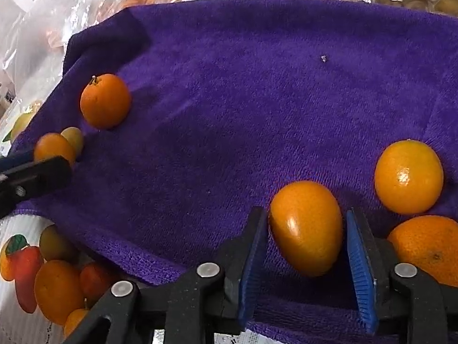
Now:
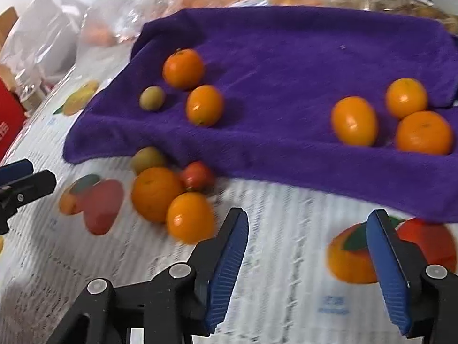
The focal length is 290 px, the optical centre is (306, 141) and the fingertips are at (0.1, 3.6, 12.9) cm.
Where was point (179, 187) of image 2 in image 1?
[79, 295]
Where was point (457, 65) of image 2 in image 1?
out of view
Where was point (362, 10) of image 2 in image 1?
[358, 1]
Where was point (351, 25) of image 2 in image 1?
[339, 23]
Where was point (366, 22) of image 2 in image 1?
[361, 20]
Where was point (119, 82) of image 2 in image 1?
[37, 121]
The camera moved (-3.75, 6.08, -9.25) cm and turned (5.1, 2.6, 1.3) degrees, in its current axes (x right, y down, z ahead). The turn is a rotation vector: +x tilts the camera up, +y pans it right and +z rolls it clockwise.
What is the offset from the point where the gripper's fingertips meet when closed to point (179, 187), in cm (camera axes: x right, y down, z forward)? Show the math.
Match in image 1: (79, 295)
Lens distortion: too large to triangulate
Depth ≈ 18.1 cm
Right of the camera ≈ -8.6 cm
Down from the camera ≈ 3.1 cm
From the fingertips = (right, down, depth) - fingertips = (-8.6, 3.1, 18.1) - (0.1, 3.6, 12.9) = (-8.7, -0.5, 5.2) cm
Between the fingers? no
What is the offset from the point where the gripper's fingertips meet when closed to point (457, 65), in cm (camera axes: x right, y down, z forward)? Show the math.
Match in image 1: out of view, so can't triangulate
Depth ≈ 22.8 cm
Right of the camera ≈ 13.6 cm
Down from the camera ≈ -6.9 cm
From the fingertips = (right, down, depth) - fingertips = (13.6, -6.9, 22.8) - (0.1, 3.6, 12.9) = (13.5, -10.5, 9.9) cm
Between the fingers? no
